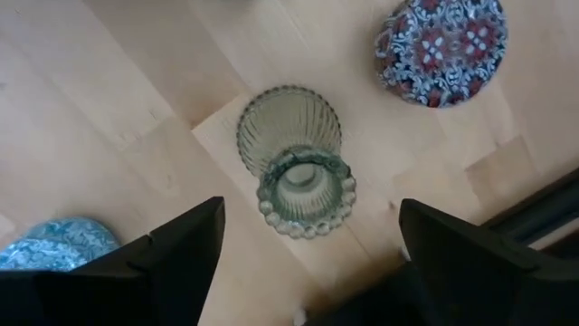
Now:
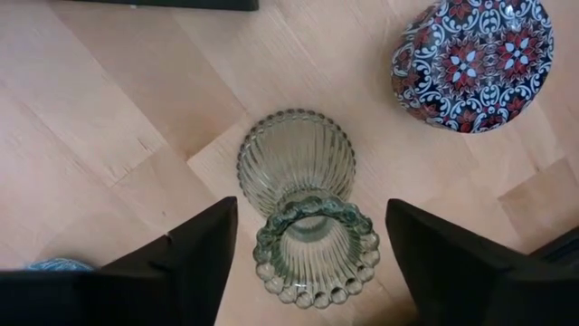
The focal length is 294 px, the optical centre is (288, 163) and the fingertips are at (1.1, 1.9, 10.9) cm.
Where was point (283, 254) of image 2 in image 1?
[280, 195]
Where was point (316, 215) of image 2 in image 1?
[307, 163]
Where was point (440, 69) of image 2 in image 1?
[412, 51]
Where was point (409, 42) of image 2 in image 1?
[388, 27]
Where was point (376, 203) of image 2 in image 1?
[360, 174]
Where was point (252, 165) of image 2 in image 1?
[252, 132]
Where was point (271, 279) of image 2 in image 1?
[271, 213]
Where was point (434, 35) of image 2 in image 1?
[409, 22]
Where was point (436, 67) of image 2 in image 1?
[409, 50]
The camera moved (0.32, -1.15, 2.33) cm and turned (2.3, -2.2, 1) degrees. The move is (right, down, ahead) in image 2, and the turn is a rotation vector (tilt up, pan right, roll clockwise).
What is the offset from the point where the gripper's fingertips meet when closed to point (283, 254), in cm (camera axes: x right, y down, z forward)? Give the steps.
Same point in image 1: (280, 195)
Lens distortion: small
Corrected for the turn = (280, 195) rotated by (-2.3, 2.2, -1) degrees = (292, 207)
Disparity in y = 207 - 254 = -47 px
Pixels from centre = 207 - 163 = 44 px
Depth = (focal length × move down - pixels from centre × move ahead) / disparity = (294 × (-1.15) - 44 × 2.33) / (-47) = (-338.1 - 102.52) / (-47) = -440.62 / (-47) = 9.4 cm
Right of the camera = (x - centre x) × depth / focal length = (283 - 288) × 9.4 / 294 = -0.2 cm
Down from the camera = (y - centre y) × depth / focal length = (254 - 163) × 9.4 / 294 = 2.9 cm
From the fingertips = (right, down, depth) - fingertips = (-0.2, 2.9, 9.4) - (1.1, 1.9, 10.9) = (-1.3, 1.0, -1.5) cm
Would closing now pinch that exact spot? yes
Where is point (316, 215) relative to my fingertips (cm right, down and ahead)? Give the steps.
Same point in image 1: (307, 163)
Lens distortion: small
Corrected for the turn = (307, 163) rotated by (-2.3, 2.2, -1) degrees = (318, 174)
Disparity in y = 174 - 215 = -41 px
Pixels from centre = 174 - 163 = 11 px
Depth = (focal length × move down - pixels from centre × move ahead) / disparity = (294 × (-1.15) - 11 × 2.33) / (-41) = (-338.1 - 25.63) / (-41) = -363.73 / (-41) = 8.9 cm
Right of the camera = (x - centre x) × depth / focal length = (316 - 288) × 8.9 / 294 = 0.8 cm
Down from the camera = (y - centre y) × depth / focal length = (215 - 163) × 8.9 / 294 = 1.6 cm
From the fingertips = (right, down, depth) - fingertips = (0.8, 1.6, 8.9) - (1.1, 1.9, 10.9) = (-0.3, -0.3, -2.0) cm
Would closing now pinch that exact spot? yes
